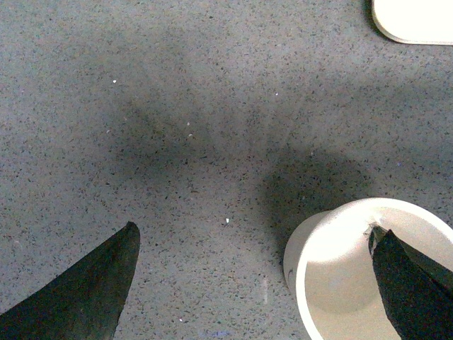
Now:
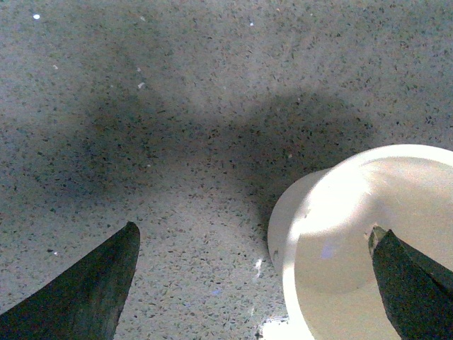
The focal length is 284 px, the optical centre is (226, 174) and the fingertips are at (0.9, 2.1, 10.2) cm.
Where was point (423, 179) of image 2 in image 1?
[407, 226]
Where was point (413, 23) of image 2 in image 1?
[402, 100]
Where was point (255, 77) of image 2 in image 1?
[278, 135]
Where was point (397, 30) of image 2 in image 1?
[390, 104]
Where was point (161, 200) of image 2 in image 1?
[199, 227]
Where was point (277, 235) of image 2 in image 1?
[292, 257]
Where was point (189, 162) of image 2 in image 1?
[223, 198]
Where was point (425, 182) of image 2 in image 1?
[408, 228]
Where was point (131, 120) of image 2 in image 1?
[180, 162]
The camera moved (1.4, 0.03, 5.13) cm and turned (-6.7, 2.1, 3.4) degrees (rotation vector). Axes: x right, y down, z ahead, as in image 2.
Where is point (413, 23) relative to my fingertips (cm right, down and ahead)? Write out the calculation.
In image 1: (402, 100)
Lens distortion: small
Without the rotation = (402, 100) rotated by (6.7, -2.1, -3.4) degrees = (389, 55)
Disparity in y = 55 − 23 = 32 px
Pixels from centre = 55 − 174 = -119 px
Depth = (focal length × move down − pixels from centre × move ahead) / disparity = (284 × 0.03 − (-119) × 5.13) / 32 = (8.52 − (-610.47)) / 32 = 618.99 / 32 = 19.3 cm
Right of the camera ≈ 12.9 cm
Down from the camera ≈ -10.4 cm
From the fingertips = (right, down, depth) − fingertips = (12.9, -10.4, 19.3) − (0.9, 2.1, 10.2) = (12.0, -12.5, 9.1) cm
Between the fingers? no
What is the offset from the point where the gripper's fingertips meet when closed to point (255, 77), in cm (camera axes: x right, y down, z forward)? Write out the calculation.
In image 1: (278, 135)
Lens distortion: small
Without the rotation = (278, 135) rotated by (6.7, -2.1, -3.4) degrees = (265, 98)
Disparity in y = 98 − 77 = 21 px
Pixels from centre = 98 − 174 = -76 px
Depth = (focal length × move down − pixels from centre × move ahead) / disparity = (284 × 0.03 − (-76) × 5.13) / 21 = (8.52 − (-389.88)) / 21 = 398.4 / 21 = 19.0 cm
Right of the camera = (x − centre x) × depth / focal length = (255 − 226) × 19.0 / 284 = 1.9 cm
Down from the camera = (y − centre y) × depth / focal length = (77 − 174) × 19.0 / 284 = -6.5 cm
From the fingertips = (right, down, depth) − fingertips = (1.9, -6.5, 19.0) − (0.9, 2.1, 10.2) = (1.0, -8.6, 8.8) cm
Between the fingers? no
